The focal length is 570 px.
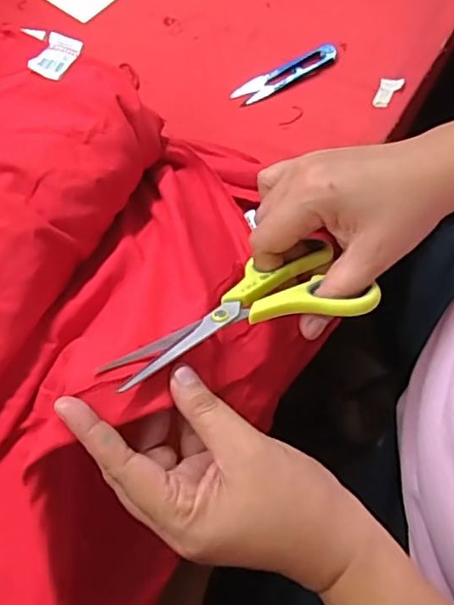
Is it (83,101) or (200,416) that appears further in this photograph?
(83,101)

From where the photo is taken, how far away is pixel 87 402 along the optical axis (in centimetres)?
31.4

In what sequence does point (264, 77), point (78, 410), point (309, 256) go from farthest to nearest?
point (264, 77)
point (309, 256)
point (78, 410)

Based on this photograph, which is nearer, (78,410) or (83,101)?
(78,410)

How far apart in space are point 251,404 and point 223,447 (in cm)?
12.2

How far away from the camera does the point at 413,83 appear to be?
0.537 metres

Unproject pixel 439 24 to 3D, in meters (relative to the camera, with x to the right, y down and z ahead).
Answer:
(0.202, -0.270, 0.566)

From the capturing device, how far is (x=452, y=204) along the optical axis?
377mm

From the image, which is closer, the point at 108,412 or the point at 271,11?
the point at 108,412

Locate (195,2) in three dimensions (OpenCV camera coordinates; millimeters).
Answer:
(-35, -321, 592)

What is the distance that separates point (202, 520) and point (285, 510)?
0.040 m

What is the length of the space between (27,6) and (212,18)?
211 mm

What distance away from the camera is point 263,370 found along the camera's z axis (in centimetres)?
42.0

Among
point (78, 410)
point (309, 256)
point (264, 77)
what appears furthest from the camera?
point (264, 77)

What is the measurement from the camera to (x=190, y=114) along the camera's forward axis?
1.735 feet

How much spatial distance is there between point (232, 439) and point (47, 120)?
27.1cm

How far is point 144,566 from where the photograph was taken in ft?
1.215

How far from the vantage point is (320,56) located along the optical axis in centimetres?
54.7

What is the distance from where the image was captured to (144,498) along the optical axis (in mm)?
293

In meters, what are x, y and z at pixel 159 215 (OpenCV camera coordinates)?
(-0.057, -0.071, 0.461)

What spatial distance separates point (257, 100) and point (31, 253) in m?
0.272

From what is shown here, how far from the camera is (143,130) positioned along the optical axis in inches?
17.23

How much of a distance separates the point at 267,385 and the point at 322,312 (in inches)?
3.56
